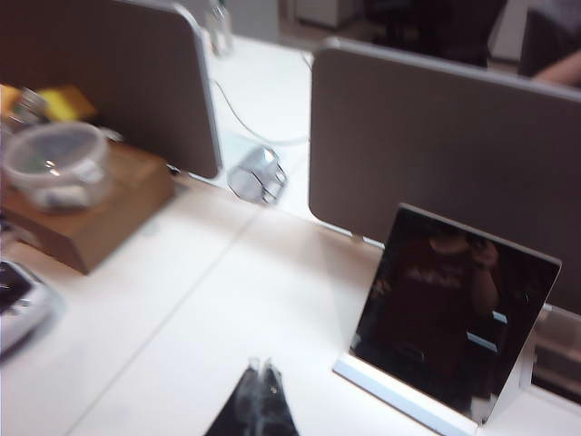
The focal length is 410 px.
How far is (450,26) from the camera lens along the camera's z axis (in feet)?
6.77

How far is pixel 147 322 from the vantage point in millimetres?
638

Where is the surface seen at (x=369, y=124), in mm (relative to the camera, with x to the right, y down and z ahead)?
(105, -129, 582)

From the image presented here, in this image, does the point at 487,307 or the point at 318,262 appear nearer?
the point at 487,307

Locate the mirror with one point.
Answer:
(451, 313)

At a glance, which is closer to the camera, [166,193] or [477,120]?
[477,120]

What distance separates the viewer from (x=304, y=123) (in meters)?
1.06

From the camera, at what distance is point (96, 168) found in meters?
0.65

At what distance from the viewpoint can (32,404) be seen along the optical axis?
0.55 meters

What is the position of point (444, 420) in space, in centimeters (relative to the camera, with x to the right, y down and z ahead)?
(19.2, 26.3, 53.7)

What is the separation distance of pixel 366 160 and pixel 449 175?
0.12 m

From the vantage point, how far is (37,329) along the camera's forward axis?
0.63m

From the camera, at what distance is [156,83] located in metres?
0.71

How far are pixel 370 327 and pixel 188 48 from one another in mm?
503

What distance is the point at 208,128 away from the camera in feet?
2.42

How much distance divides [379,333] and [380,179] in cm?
22.9

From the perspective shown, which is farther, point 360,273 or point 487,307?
point 360,273

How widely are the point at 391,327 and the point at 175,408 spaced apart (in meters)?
0.31
